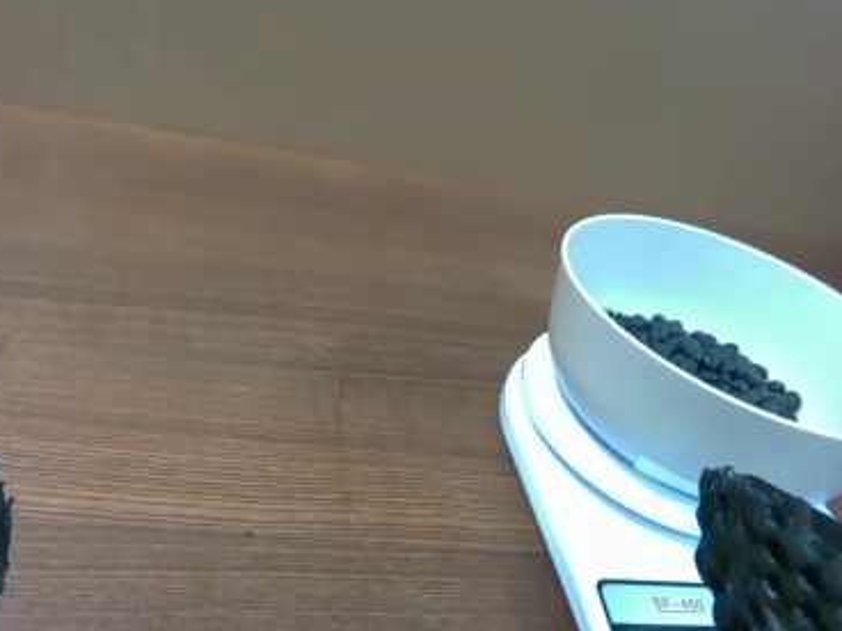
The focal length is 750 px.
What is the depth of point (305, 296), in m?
0.444
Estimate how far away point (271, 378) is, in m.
0.374
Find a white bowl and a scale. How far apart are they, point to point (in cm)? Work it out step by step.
White bowl: pixel (650, 266), depth ≈ 40.9 cm
Scale: pixel (621, 526), depth ≈ 30.8 cm
Offset across the image ≈ 11.7 cm
Depth offset = 40.9 - 30.8 = 10.1 cm
Total distance = √(offset across the image² + depth offset²) = √(11.7² + 10.1²) = 15.5 cm
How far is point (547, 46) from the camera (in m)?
0.604
